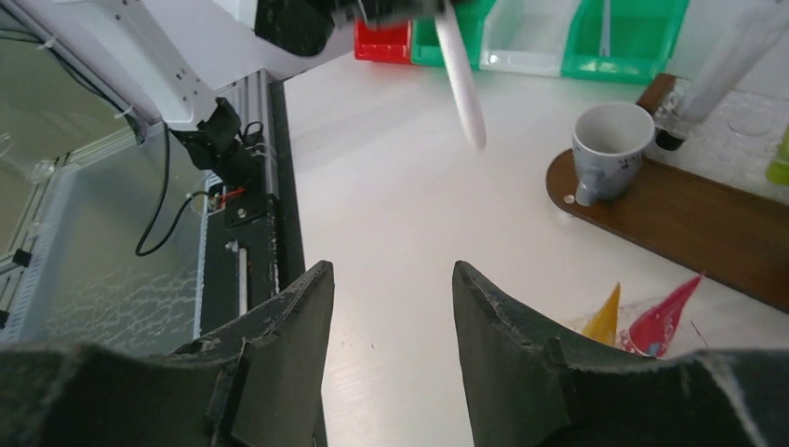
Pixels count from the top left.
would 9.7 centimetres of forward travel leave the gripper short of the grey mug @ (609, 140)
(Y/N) Y
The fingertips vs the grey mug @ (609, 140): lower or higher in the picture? lower
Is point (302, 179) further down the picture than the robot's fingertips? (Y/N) N
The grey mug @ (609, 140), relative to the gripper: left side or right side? right
